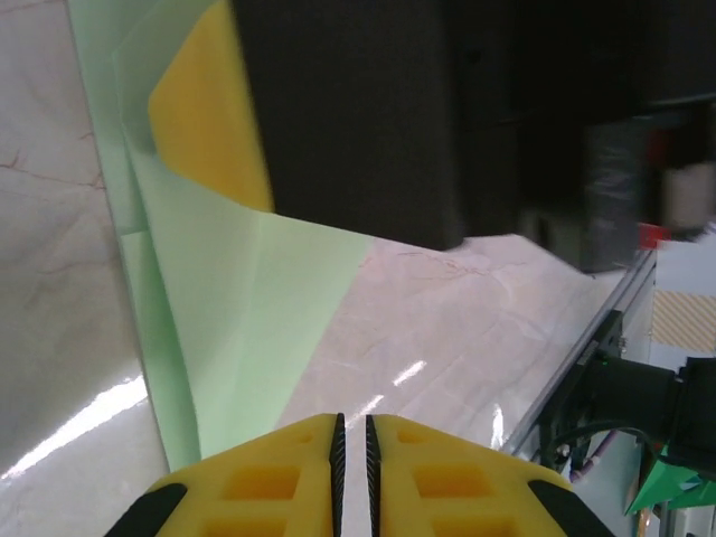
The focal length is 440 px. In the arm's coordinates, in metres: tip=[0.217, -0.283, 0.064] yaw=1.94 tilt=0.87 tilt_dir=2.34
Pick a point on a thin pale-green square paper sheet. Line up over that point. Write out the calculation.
Thin pale-green square paper sheet: pixel (254, 282)
Going straight down, the gripper lands at: (221, 374)
Error right in the image ~ 0.013 m
Error up in the image ~ 0.025 m
Image right, in the arm's axes = (cos(yaw), sin(yaw)) = (cos(1.94), sin(1.94)) = (-0.361, 0.933)
Image up, in the arm's axes = (-sin(yaw), cos(yaw)) = (-0.933, -0.361)
Move = error right * image right + error up * image up = 0.013 * (-0.361, 0.933) + 0.025 * (-0.933, -0.361) = (-0.028, 0.003) m
Goal = tip + move = (0.217, -0.283) + (-0.028, 0.003) = (0.189, -0.280) m
Length of the move = sqrt((-0.028)**2 + 0.003**2) = 0.028 m
Lined up before moving (within 0.02 m)? 0.028 >= 0.02, so no
